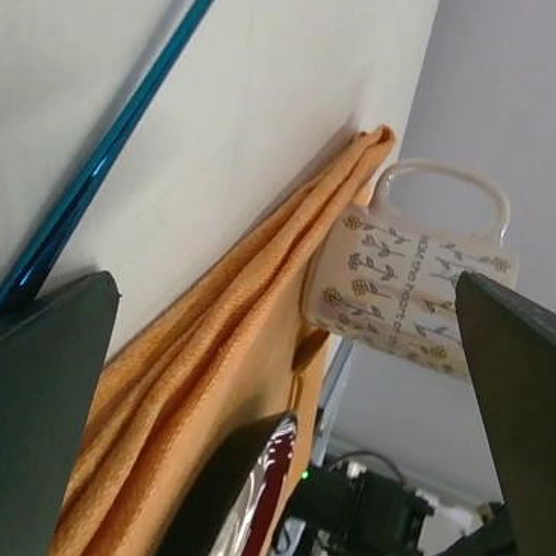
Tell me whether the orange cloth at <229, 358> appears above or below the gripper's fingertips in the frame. below
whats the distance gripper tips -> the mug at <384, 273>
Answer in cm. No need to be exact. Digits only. 22
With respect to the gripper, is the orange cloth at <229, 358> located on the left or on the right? left
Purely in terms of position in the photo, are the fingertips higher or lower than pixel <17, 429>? higher
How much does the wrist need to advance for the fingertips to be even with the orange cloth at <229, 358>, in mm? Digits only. 14
